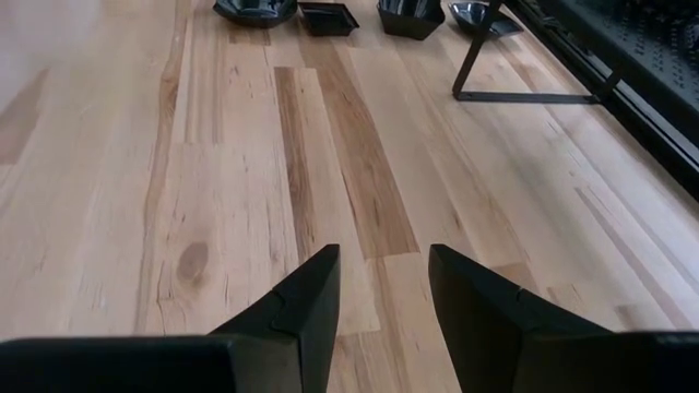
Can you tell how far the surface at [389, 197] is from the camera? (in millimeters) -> Around 290 millimeters.
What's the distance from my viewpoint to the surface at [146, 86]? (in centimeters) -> I'd say 31 centimeters.
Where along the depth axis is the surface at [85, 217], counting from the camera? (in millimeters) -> 228 millimeters, roughly.
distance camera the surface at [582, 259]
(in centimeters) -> Looks like 29 centimeters.
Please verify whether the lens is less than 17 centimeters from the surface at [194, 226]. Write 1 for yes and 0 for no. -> 0
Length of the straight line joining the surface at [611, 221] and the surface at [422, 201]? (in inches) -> 7 inches
